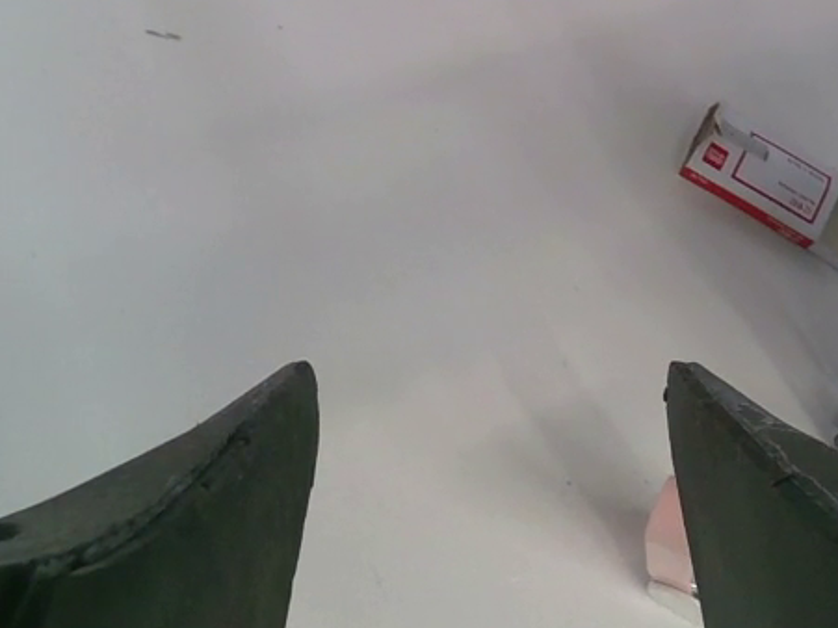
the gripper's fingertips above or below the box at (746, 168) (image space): below
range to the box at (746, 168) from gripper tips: 239 mm
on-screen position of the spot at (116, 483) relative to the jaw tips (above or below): below
